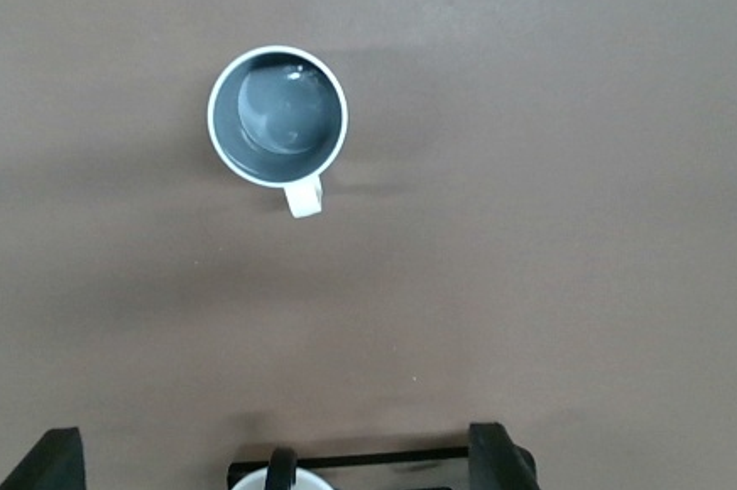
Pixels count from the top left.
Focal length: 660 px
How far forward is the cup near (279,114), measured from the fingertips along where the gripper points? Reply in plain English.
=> In the gripper's forward direction, the gap from the tips to the cup near (279,114) measures 31.9 cm.
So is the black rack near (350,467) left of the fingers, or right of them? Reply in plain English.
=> The side of the gripper that the black rack near (350,467) is on is the right.
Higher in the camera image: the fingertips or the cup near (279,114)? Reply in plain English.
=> In the camera image, the cup near (279,114) appears higher than the fingertips.
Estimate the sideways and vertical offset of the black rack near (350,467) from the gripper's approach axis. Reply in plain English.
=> The alignment correction needed for the black rack near (350,467) in the gripper's frame is 3.9 cm to the right and 20.1 cm down.
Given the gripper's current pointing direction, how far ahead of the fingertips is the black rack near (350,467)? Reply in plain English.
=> The axial distance from the jaws to the black rack near (350,467) is 34.7 cm.
